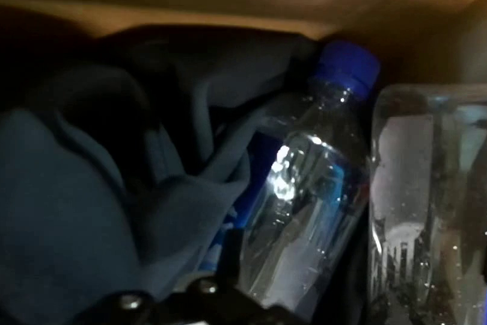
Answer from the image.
<question>Is the blue cap small enough across to fit a 1 centimetre opening?
A. No
B. Yes</question>
<answer>A</answer>
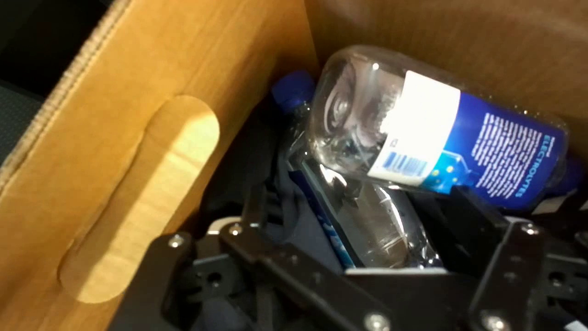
<question>Is the blue-labelled bottle at (409,131) small enough across to fit a 10 centimetres opening?
A. Yes
B. No</question>
<answer>A</answer>
